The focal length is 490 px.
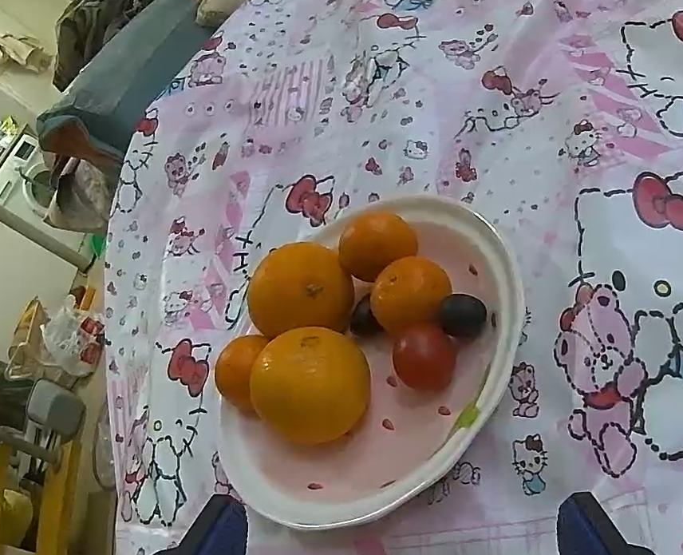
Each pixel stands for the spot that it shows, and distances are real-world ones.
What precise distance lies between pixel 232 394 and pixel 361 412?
82 mm

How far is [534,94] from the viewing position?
29.4 cm

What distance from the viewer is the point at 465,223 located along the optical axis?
10.12 inches

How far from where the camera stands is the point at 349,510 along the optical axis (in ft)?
0.643

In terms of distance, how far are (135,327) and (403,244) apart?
322 mm

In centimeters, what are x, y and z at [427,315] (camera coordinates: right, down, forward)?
(4.2, 1.8, 24.0)

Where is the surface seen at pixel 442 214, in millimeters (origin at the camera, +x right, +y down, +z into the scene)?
(56, -36, 272)

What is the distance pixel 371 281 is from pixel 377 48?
249 millimetres

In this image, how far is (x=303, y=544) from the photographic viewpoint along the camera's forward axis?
0.748 ft

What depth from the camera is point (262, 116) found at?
1.593 ft

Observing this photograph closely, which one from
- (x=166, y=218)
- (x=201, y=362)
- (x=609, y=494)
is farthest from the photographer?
(x=166, y=218)

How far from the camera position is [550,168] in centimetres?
25.2

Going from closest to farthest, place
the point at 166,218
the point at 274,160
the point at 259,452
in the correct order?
the point at 259,452 → the point at 274,160 → the point at 166,218

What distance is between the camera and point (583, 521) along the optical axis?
83 mm

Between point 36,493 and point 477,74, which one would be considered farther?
point 36,493

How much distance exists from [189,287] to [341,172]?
0.506 feet

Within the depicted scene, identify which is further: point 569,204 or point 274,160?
point 274,160

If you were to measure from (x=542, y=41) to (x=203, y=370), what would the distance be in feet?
1.123

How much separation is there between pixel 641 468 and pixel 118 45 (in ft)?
2.361

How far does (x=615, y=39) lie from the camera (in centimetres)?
27.3

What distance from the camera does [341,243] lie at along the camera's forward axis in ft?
0.942

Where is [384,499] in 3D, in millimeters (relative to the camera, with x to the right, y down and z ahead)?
(17, 91, 188)

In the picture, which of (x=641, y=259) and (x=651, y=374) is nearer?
(x=651, y=374)
